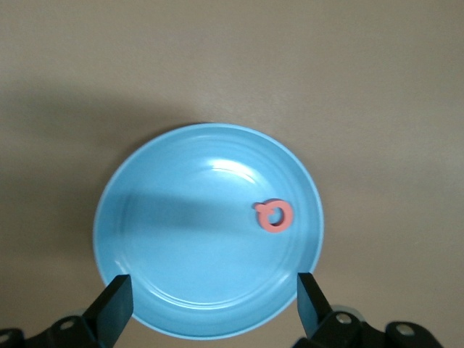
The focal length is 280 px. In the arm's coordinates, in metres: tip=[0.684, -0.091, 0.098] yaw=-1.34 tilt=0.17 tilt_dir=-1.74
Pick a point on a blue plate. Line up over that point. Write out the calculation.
Blue plate: at (179, 225)
Where the gripper would land: (204, 222)
Error right in the image ≈ -0.023 m
Error up in the image ≈ 0.000 m
Image right, in the arm's axes = (cos(yaw), sin(yaw)) = (cos(-1.34), sin(-1.34)) = (0.229, -0.973)
Image up, in the arm's axes = (-sin(yaw), cos(yaw)) = (0.973, 0.229)
Move = error right × image right + error up × image up = -0.023 × (0.229, -0.973) + 0.000 × (0.973, 0.229) = (-0.005, 0.022) m
New position = tip + move = (0.684, -0.091) + (-0.005, 0.022) = (0.679, -0.069) m
Distance to move = √((-0.005)² + 0.022²) = 0.023 m
Lined up already (within 0.02 m)? 0.023 ≥ 0.02, so no
